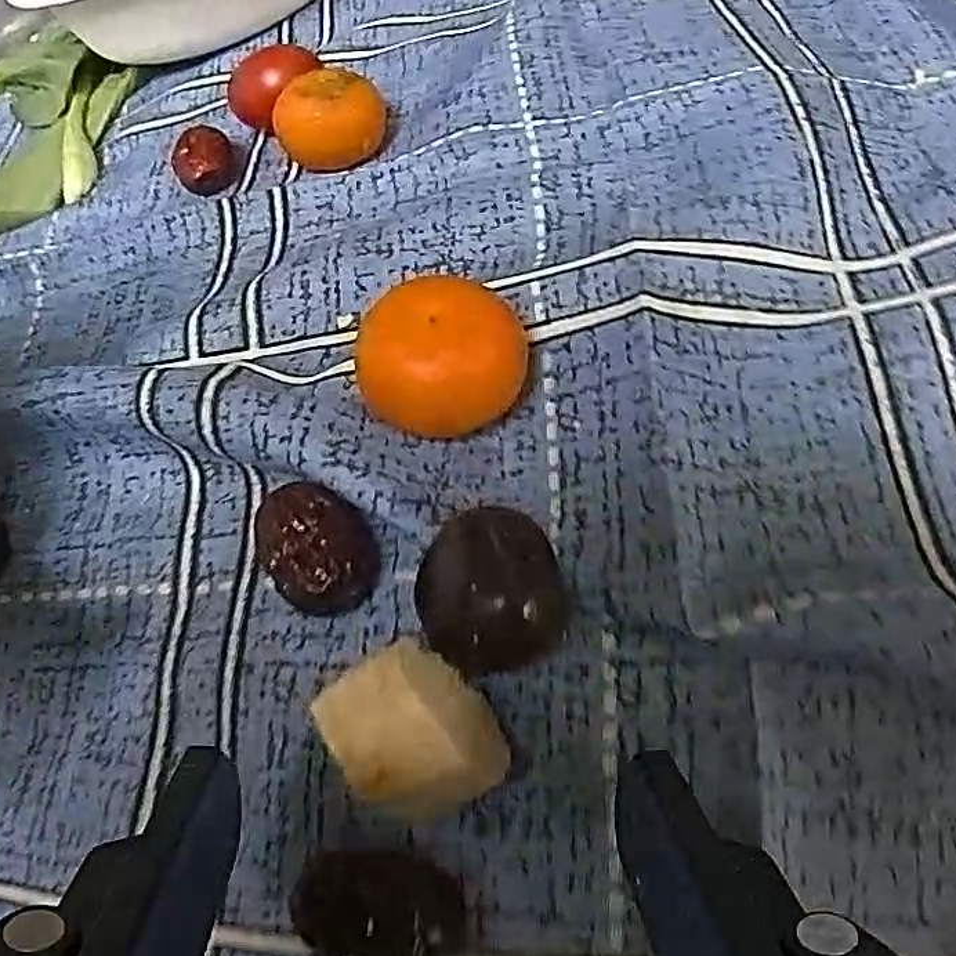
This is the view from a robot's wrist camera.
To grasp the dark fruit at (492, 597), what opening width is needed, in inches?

Around 1.0 inches, I'd say.

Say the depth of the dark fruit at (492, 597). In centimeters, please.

Roughly 13.5 centimeters.

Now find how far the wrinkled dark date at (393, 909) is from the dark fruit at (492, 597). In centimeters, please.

I get 5.1 centimeters.

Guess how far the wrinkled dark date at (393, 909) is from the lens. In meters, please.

Maybe 0.120 meters.

